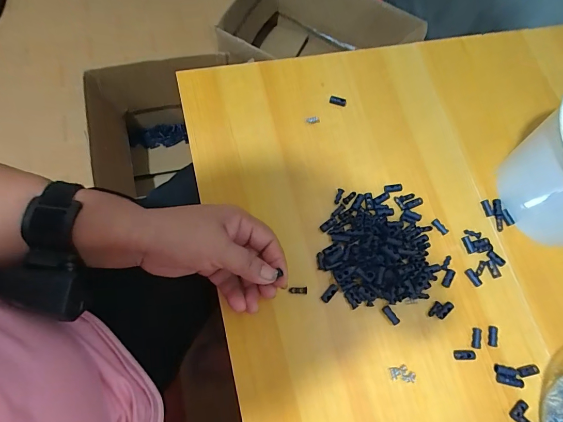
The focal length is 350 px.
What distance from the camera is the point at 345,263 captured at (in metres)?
0.340

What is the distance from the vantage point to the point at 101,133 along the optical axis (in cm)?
82.0

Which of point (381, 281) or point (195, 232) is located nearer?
point (195, 232)

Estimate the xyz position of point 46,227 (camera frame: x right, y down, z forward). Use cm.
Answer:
(-17.6, 1.2, 26.4)

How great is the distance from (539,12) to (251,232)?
0.585 meters

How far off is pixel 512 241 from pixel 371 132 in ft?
0.618

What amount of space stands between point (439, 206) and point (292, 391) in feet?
0.779

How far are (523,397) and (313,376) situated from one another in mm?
194

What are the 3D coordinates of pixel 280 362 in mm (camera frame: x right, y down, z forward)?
(-1, 138, 322)

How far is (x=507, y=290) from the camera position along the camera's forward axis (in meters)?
0.353

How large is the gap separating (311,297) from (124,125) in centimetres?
70.3

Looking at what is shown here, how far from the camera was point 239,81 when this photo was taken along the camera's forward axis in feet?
1.352

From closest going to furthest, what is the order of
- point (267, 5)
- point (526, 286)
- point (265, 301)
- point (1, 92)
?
point (265, 301), point (526, 286), point (267, 5), point (1, 92)

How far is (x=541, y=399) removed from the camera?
32.6 cm

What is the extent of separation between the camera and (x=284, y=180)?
38.2 cm

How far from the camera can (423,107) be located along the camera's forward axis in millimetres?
409

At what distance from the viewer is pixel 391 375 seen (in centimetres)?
32.1

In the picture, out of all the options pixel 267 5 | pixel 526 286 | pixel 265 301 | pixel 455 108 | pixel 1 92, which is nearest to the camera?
pixel 265 301

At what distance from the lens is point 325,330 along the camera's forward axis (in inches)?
13.03

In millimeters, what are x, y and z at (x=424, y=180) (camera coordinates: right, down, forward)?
(156, -33, 385)

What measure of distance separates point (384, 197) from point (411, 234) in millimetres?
47

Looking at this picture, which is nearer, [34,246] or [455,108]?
[34,246]

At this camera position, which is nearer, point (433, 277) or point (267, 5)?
point (433, 277)
